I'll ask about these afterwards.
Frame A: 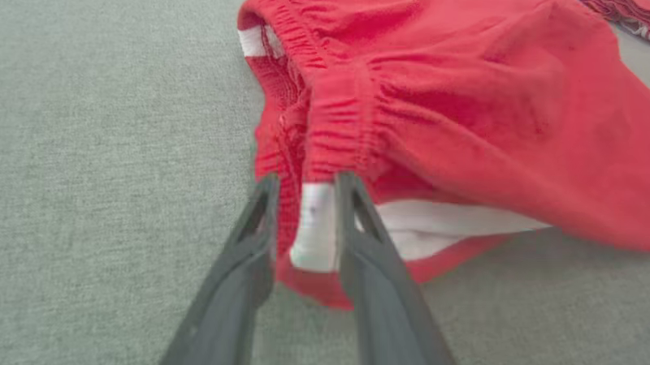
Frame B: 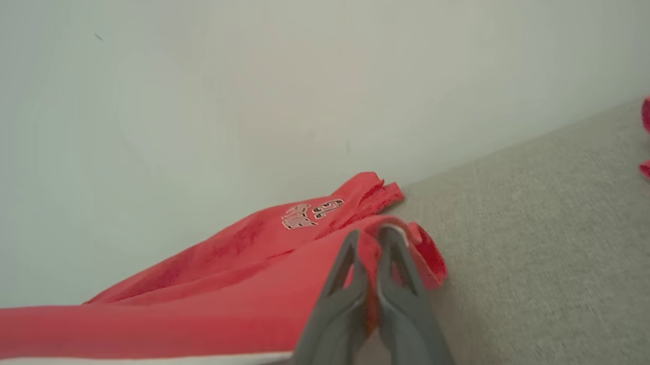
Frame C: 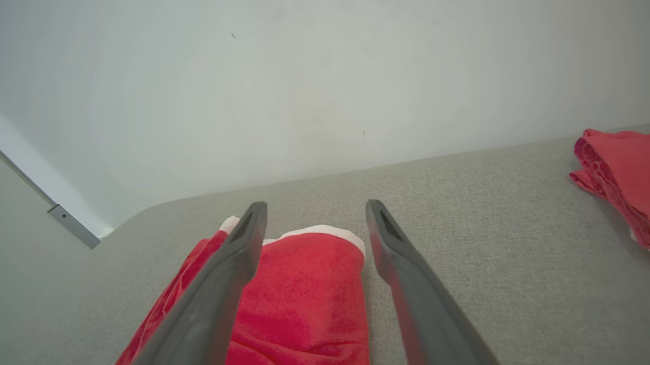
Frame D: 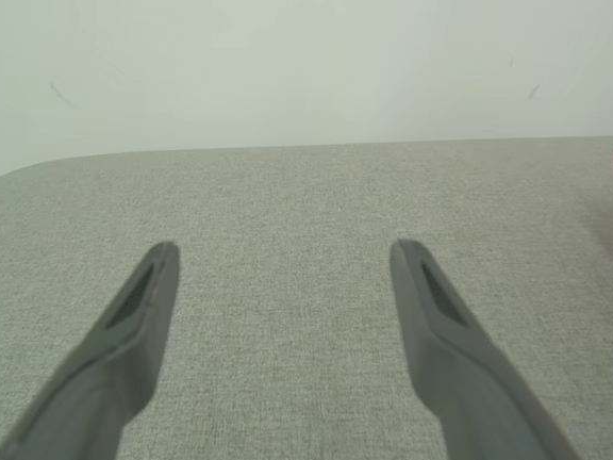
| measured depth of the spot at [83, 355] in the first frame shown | 13.0 cm |
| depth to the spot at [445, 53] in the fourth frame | 63.6 cm |
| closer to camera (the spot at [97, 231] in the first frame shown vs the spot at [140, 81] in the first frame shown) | the spot at [97, 231] in the first frame shown |
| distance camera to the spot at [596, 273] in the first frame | 19.7 cm |
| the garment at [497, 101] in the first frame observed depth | 16.9 cm |
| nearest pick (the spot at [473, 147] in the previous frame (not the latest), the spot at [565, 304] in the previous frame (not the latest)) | the spot at [565, 304] in the previous frame (not the latest) |
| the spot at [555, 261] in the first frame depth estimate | 19.6 cm |
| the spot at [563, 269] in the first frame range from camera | 19.4 cm |
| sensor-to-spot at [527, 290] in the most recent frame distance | 28.6 cm |
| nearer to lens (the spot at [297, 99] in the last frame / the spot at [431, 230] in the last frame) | the spot at [431, 230] in the last frame |
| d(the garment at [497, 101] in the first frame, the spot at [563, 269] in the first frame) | 9.1 cm |
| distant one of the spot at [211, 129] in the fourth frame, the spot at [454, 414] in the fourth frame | the spot at [211, 129] in the fourth frame |
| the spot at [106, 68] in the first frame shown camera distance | 22.3 cm |
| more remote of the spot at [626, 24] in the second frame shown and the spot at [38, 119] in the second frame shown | the spot at [38, 119] in the second frame shown |
